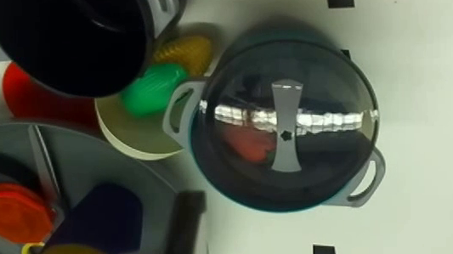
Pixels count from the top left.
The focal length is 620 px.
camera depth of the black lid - 41.8 cm.
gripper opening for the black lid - 11.6 cm.
